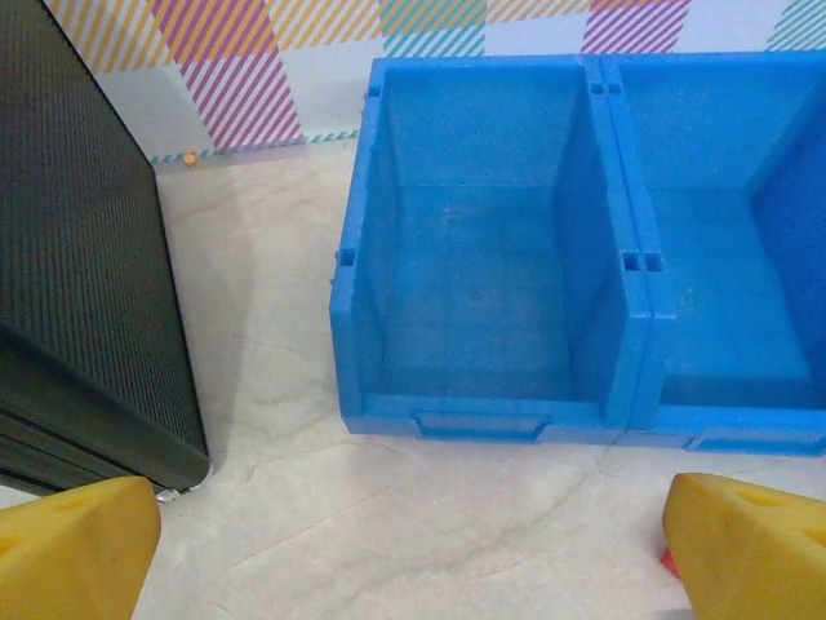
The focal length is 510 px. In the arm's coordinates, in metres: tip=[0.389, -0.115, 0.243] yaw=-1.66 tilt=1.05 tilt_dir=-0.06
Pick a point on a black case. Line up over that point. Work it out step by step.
Black case: at (79, 284)
Spot straight below the gripper: (425, 601)
Offset right in the image ≈ -0.150 m
Offset up in the image ≈ 0.113 m
Image right, in the arm's axes = (cos(yaw), sin(yaw)) = (cos(-1.66), sin(-1.66)) = (-0.089, -0.996)
Image up, in the arm's axes = (-sin(yaw), cos(yaw)) = (0.996, -0.089)
Move = offset right × image right + offset up × image up = -0.150 × (-0.089, -0.996) + 0.113 × (0.996, -0.089) = (0.126, 0.139) m
Goal = tip + move = (0.389, -0.115) + (0.126, 0.139) = (0.515, 0.024) m
Length of the move = √(0.126² + 0.139²) = 0.188 m
Lined up before the move (within 0.02 m)? 0.188 ≥ 0.02, so no
